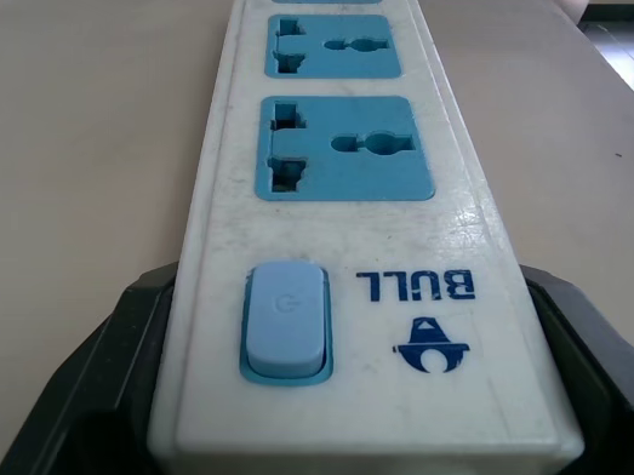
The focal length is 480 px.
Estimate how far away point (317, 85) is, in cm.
10.9
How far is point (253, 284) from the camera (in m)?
0.070
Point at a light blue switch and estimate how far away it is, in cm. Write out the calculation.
Position in the image: (286, 324)
Edge pixels: (246, 318), (326, 320)
Size in the image = √((326 − 246)² + (320 − 318)²) = 80 px
Actual size ≈ 1.1 cm
Depth = focal length × actual size ÷ size in the image = 480 × 1.1 ÷ 80 = 6.6 cm
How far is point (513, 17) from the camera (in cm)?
20.2
